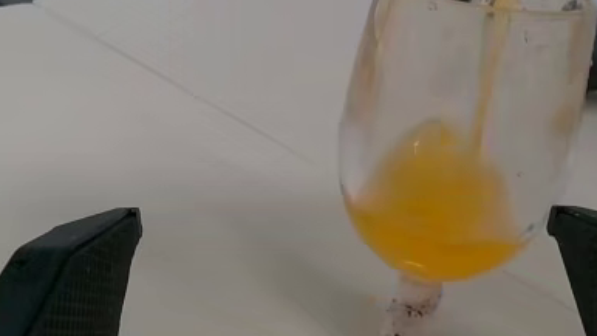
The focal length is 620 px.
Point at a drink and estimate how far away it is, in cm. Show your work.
Pixel: (432, 209)
Endpoints: (386, 156), (489, 270)
Size in pixels = √((489 - 386)² + (270 - 156)²) = 154 px
Actual size ≈ 4.6 cm
Distance from the camera = focal length × actual size / size in pixels = 620 × 4.6 / 154 = 18.5 cm
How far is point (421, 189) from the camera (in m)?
0.172
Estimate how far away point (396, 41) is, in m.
0.161
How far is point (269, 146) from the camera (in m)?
0.447
